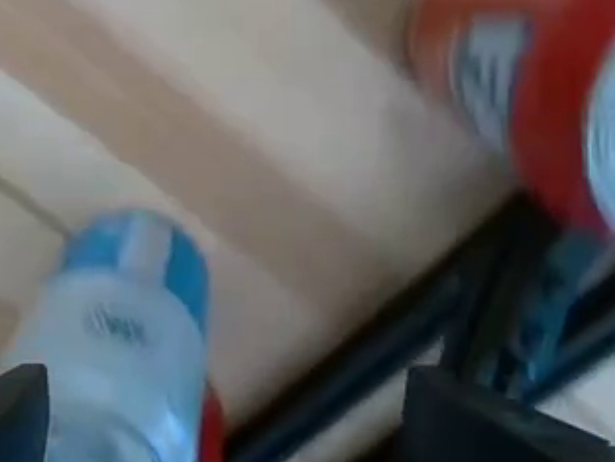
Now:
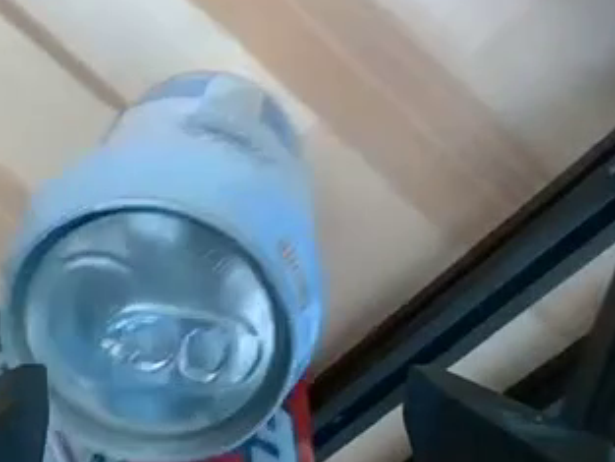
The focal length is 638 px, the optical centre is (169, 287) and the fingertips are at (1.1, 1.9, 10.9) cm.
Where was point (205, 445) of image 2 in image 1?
out of view
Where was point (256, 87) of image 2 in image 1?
[165, 222]
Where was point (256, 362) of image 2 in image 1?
out of view
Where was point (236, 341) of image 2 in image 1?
out of view
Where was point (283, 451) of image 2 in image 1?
out of view
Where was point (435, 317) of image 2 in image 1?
[320, 390]
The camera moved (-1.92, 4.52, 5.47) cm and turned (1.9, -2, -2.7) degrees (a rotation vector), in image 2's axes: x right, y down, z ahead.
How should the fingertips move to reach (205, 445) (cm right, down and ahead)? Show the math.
Same point in image 1: out of view, so can't triangulate
Estimated depth ≈ 12.5 cm
Right of the camera = (x - centre x) * depth / focal length = (205 - 169) * 12.5 / 638 = 0.7 cm
Down from the camera = (y - centre y) * depth / focal length = (445 - 287) * 12.5 / 638 = 3.1 cm
From the fingertips = (right, down, depth) - fingertips = (0.7, 3.1, 12.5) - (1.1, 1.9, 10.9) = (-0.4, 1.2, 1.6) cm
Between the fingers? maybe
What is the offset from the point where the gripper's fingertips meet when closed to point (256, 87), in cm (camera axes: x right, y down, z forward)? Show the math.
Same point in image 1: (165, 222)
Lens distortion: small
Without the rotation = (165, 222) rotated by (-1.9, 2, 2.7) degrees = (190, 244)
Parallax in y = 244 - 87 = 157 px
Pixels from centre = 244 - 287 = -43 px
Depth = (focal length * move down - pixels from centre * move ahead) / parallax = (638 * 4.52 - (-43) * 5.47) / 157 = (2883.76 - (-235.21)) / 157 = 3118.97 / 157 = 19.9 cm
Right of the camera = (x - centre x) * depth / focal length = (256 - 169) * 19.9 / 638 = 2.7 cm
Down from the camera = (y - centre y) * depth / focal length = (87 - 287) * 19.9 / 638 = -6.2 cm
From the fingertips = (right, down, depth) - fingertips = (2.7, -6.2, 19.9) - (1.1, 1.9, 10.9) = (1.6, -8.1, 9.0) cm
Between the fingers? no
